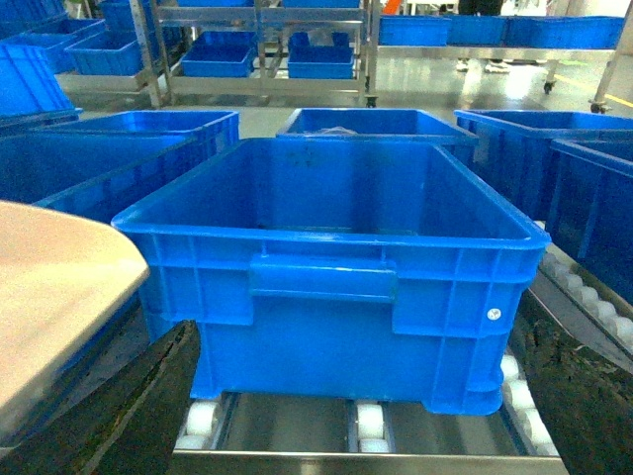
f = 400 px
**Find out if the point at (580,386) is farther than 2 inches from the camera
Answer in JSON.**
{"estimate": true}

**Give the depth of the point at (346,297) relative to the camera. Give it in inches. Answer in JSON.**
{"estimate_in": 10.8}

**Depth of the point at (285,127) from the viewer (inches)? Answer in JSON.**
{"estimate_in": 30.9}

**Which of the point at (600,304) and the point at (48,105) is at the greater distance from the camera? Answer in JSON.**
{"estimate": "point at (48,105)"}

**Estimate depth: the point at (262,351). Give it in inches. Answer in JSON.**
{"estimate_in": 12.7}

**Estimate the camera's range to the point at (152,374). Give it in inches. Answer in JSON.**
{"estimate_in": 3.0}

